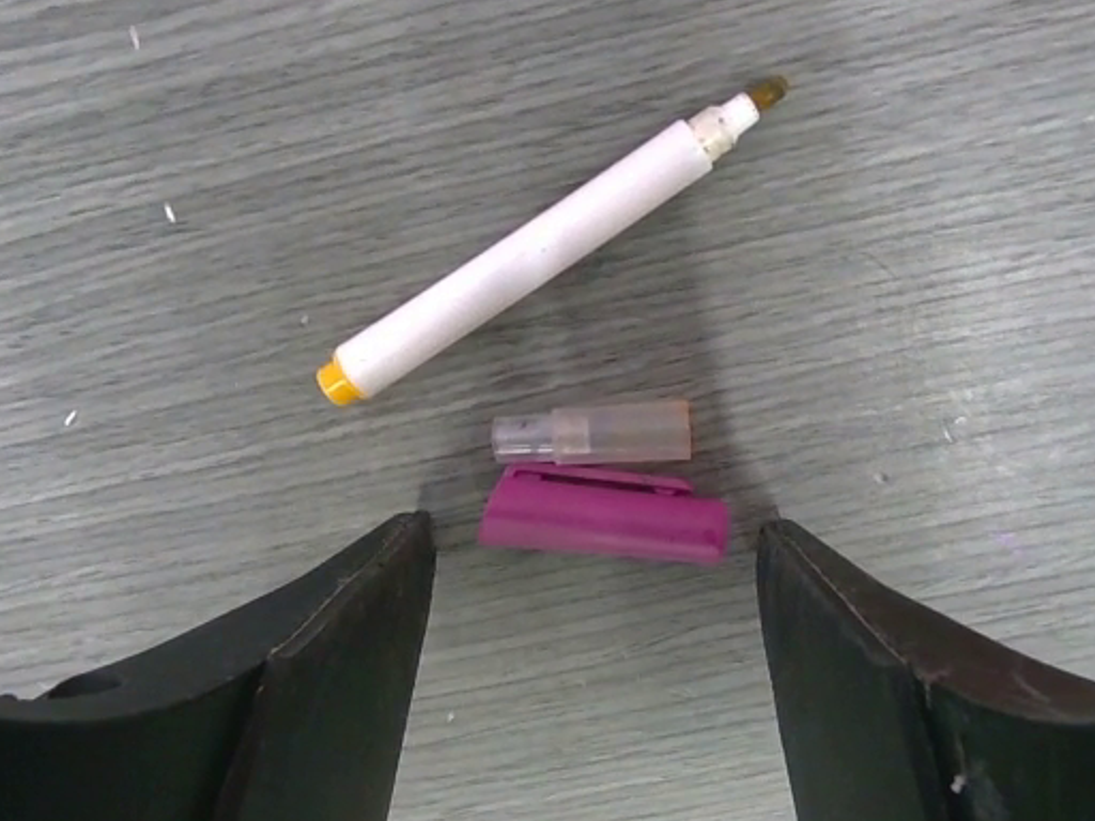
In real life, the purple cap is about 4.0 centimeters long.
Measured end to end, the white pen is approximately 8.8 centimeters.
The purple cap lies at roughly 14.1 centimeters from the camera.
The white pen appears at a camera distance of 12.8 centimeters.
